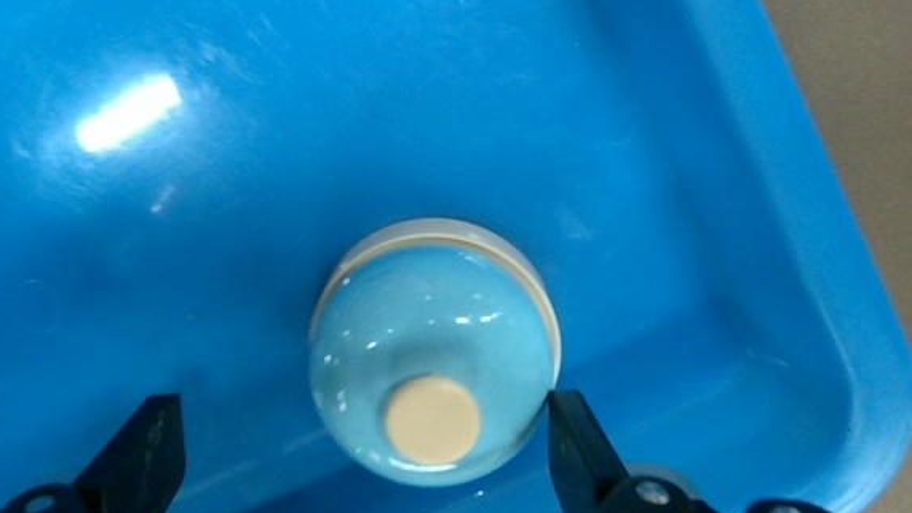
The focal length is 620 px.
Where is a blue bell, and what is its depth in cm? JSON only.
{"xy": [433, 352], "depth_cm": 13.4}
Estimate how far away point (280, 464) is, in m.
0.18
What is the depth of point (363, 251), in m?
0.16
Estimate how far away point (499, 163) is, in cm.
15.8
